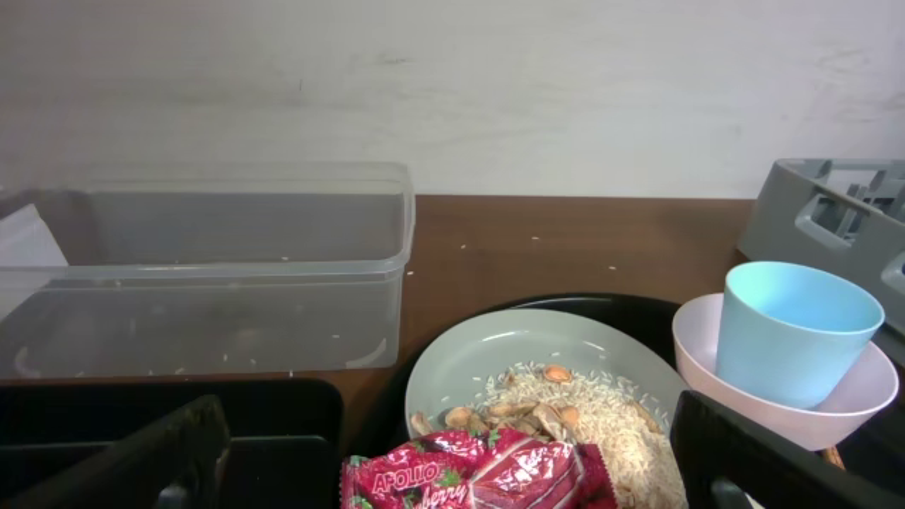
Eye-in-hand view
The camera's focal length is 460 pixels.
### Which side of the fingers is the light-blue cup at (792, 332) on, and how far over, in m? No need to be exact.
Should be 0.19m right.

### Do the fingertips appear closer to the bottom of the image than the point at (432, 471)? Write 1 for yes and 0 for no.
0.

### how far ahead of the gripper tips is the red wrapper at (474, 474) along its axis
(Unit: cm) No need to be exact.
9cm forward.

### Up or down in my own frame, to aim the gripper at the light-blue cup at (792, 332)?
It's down.

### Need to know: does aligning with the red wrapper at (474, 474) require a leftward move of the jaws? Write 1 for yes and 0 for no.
0

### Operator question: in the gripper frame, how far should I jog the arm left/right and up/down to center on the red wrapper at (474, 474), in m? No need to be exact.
It's 0.01m right and 0.13m down.

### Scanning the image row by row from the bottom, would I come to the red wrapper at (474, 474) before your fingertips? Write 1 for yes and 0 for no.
1.

